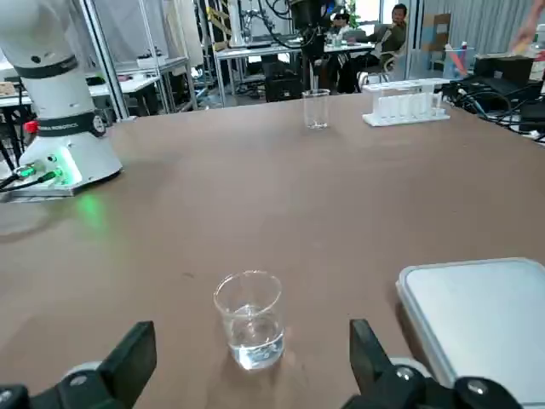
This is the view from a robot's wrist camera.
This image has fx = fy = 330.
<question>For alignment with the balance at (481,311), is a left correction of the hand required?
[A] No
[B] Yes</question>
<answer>A</answer>
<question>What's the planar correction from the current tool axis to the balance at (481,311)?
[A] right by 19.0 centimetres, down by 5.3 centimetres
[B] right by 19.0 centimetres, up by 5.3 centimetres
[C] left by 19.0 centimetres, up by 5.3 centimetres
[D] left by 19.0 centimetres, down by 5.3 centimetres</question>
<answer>A</answer>
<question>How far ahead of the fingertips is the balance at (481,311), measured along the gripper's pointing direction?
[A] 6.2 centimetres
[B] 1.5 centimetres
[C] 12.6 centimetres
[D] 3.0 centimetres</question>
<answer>C</answer>
